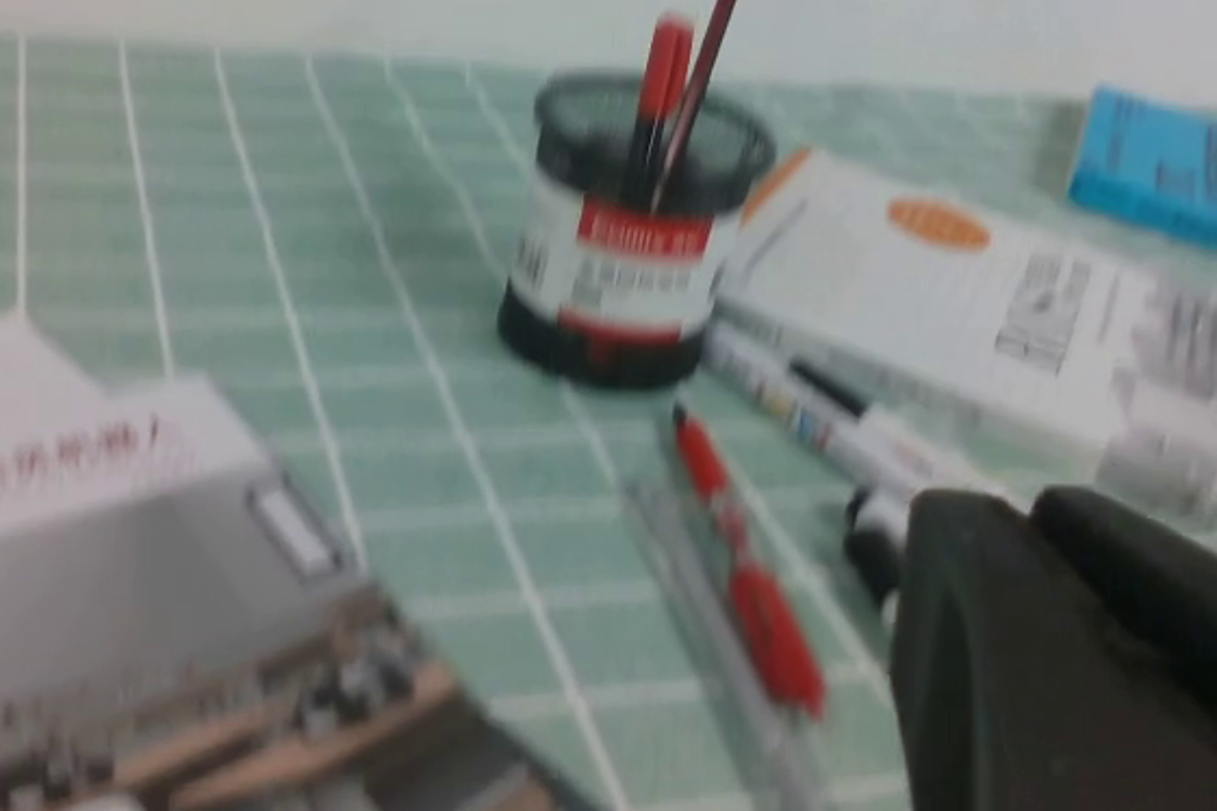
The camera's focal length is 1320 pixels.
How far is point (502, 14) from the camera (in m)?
0.834
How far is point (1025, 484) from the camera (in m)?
0.542
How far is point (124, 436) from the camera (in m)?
0.478
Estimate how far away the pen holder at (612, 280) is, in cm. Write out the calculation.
Physical size ≈ 8.1 cm
Edge pixels: (531, 209), (725, 256)
Apparent size = √((725 − 531)² + (256 − 209)²) = 200 px
Distance from the camera = focal length × physical size ÷ apparent size = 1320 × 8.1 ÷ 200 = 53.5 cm
